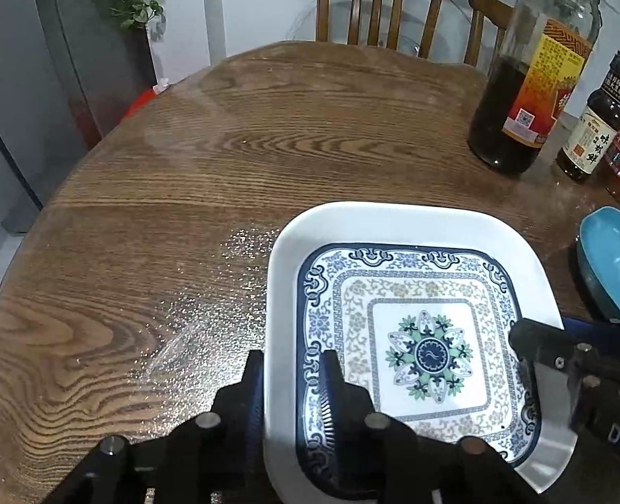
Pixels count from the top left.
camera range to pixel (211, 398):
11.7 centimeters
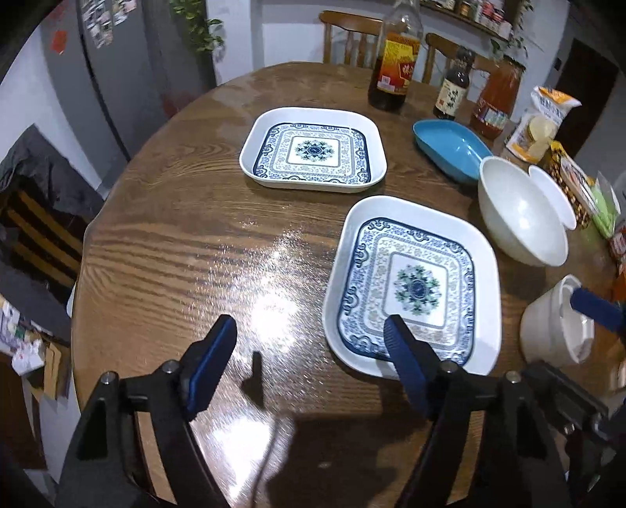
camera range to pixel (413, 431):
12.7 centimeters
